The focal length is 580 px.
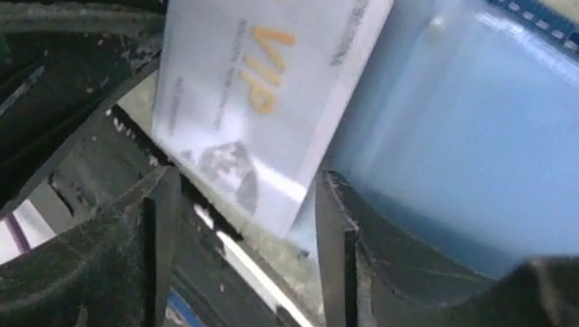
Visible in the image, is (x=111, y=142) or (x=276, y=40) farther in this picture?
(x=111, y=142)

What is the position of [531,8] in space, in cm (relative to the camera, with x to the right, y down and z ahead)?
(4.4, -2.8, 10.4)

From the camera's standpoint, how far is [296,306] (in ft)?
0.653

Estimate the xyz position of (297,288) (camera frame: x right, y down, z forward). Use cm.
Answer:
(0.2, 4.1, 19.4)

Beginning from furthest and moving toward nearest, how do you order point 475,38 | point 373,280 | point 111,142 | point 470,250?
point 111,142, point 470,250, point 475,38, point 373,280

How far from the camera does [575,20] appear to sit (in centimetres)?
10.1

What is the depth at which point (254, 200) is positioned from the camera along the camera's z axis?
17.1 cm

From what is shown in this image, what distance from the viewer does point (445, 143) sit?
0.406 ft

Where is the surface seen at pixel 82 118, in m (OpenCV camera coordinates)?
(-0.059, -0.013, 0.162)

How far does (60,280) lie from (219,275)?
14.6 centimetres

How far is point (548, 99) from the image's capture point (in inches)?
4.17

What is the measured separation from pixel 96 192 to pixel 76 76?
0.124m

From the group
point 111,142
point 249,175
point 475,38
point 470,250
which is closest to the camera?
point 475,38

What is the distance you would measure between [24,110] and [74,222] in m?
0.161

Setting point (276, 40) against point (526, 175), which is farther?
point (276, 40)

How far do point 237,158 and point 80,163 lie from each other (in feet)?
0.426

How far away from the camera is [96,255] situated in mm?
93

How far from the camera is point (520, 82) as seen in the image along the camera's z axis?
0.354ft

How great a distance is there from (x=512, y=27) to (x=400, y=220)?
5.4cm

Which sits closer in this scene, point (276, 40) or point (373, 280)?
point (373, 280)

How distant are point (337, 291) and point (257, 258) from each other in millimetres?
75

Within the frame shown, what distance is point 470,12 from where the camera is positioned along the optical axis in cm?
10.9

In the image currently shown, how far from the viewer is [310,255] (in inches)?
7.09
